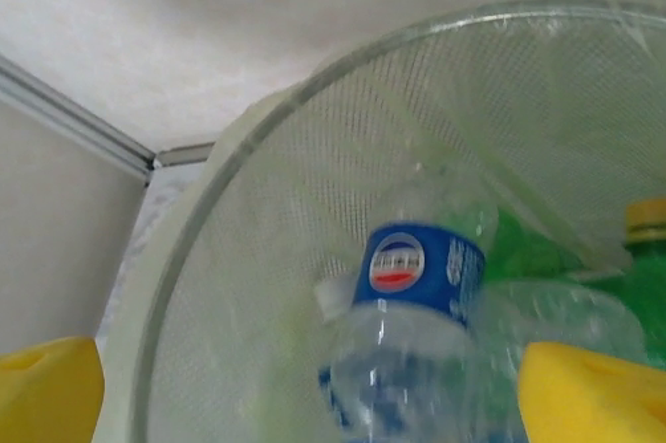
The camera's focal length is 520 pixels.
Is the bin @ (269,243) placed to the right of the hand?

No.

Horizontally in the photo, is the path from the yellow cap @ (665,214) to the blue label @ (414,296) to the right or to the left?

Left.

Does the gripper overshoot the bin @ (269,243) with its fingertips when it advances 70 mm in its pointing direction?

No.

